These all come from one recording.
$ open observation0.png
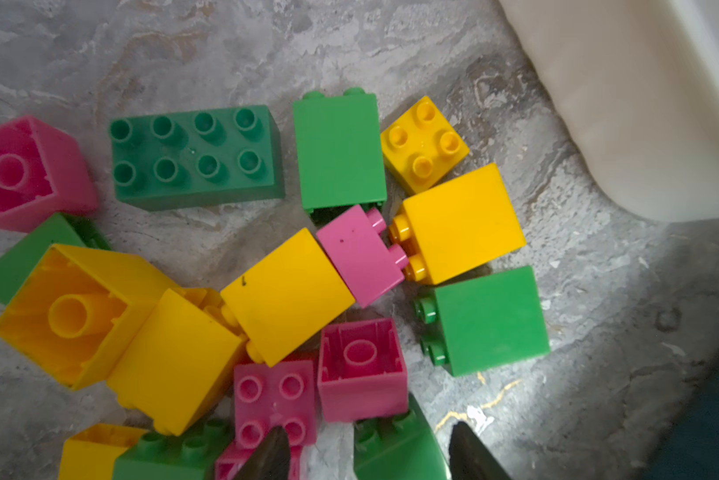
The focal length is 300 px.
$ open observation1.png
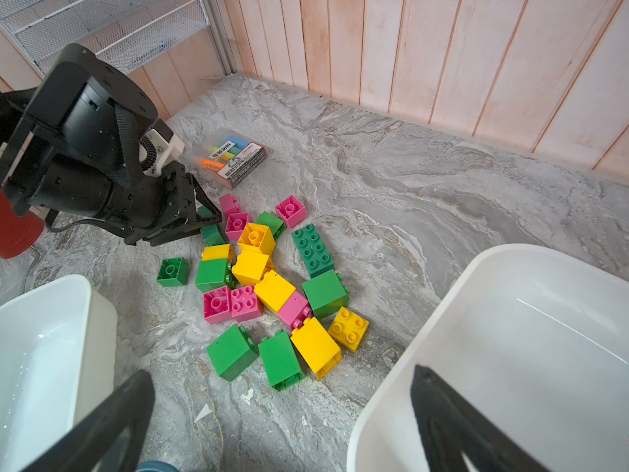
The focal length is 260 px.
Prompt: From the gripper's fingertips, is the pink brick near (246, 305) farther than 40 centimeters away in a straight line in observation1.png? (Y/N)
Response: N.

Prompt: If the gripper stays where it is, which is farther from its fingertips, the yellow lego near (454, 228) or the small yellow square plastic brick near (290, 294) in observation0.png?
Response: The yellow lego.

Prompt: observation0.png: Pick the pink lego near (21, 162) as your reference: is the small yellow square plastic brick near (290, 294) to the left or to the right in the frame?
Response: Right.

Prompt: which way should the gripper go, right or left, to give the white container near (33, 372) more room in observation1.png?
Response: Right.

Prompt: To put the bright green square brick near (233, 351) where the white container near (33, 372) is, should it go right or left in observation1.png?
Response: Left.

